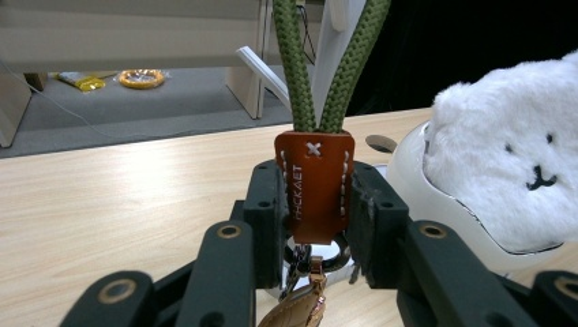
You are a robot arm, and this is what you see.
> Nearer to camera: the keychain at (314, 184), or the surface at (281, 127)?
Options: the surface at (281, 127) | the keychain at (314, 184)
the keychain at (314, 184)
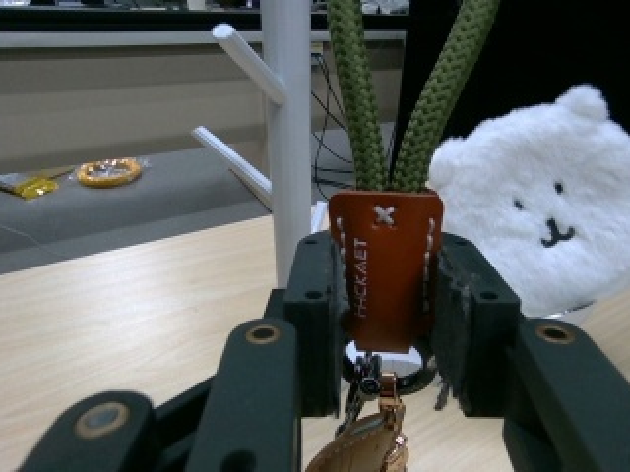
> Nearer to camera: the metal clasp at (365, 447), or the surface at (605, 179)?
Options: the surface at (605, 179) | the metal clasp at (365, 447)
the metal clasp at (365, 447)
